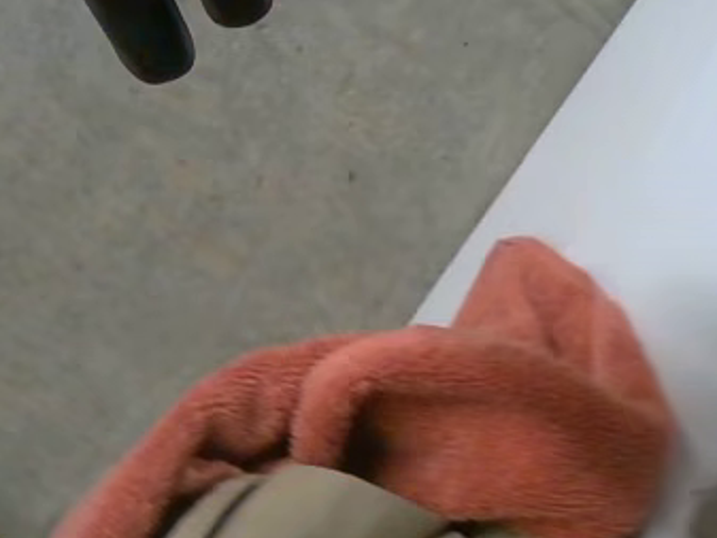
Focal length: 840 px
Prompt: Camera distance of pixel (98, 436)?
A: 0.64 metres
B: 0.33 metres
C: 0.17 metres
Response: A

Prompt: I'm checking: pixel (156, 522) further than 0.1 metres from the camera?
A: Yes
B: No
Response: A

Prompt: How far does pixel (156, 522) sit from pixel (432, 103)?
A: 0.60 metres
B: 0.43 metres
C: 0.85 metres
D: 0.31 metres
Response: B

